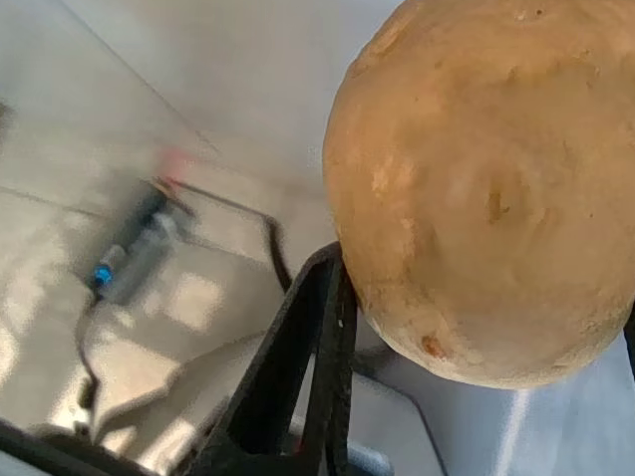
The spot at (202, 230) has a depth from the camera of one hundred twenty-two centimetres.
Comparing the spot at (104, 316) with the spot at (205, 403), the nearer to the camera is the spot at (205, 403).
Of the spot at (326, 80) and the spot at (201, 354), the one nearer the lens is the spot at (326, 80).
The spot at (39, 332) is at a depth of one hundred twenty-seven centimetres.
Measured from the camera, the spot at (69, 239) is one hundred twenty-eight centimetres away.
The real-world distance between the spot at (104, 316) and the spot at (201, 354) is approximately twenty centimetres.
